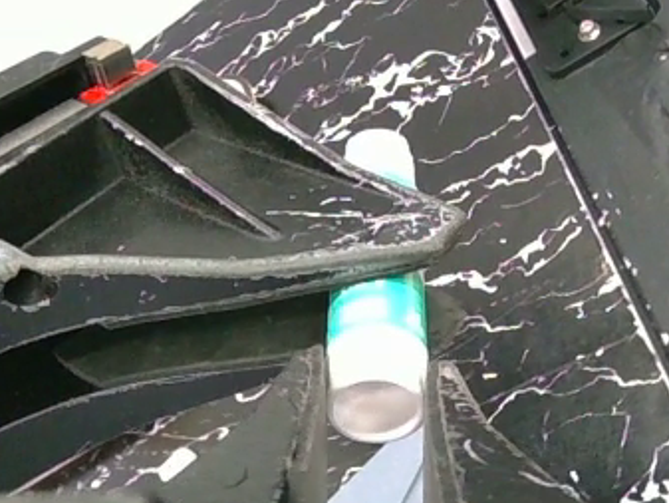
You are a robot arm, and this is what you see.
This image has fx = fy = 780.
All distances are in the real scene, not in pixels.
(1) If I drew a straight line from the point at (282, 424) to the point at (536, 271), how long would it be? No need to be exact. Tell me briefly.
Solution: About 15 in apart.
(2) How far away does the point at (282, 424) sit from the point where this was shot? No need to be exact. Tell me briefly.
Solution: Somewhere near 4 in.
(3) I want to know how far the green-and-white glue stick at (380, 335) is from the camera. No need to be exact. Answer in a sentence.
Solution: It's roughly 5 in from the lens.
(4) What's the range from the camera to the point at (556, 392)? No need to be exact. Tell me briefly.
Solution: Maybe 17 in.
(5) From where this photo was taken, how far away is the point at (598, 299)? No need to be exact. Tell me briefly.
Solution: Roughly 17 in from the viewpoint.
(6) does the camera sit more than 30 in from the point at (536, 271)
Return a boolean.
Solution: false
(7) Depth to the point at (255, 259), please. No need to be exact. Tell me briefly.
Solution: 6 in, roughly.
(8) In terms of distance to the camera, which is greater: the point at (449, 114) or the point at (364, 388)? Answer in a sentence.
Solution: The point at (449, 114) is farther.
